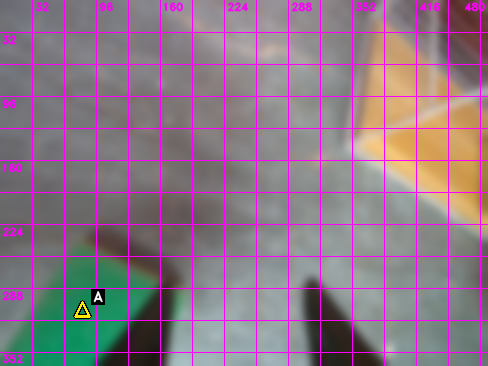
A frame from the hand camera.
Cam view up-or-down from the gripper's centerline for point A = down
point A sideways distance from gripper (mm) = left by 78
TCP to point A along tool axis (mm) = 12
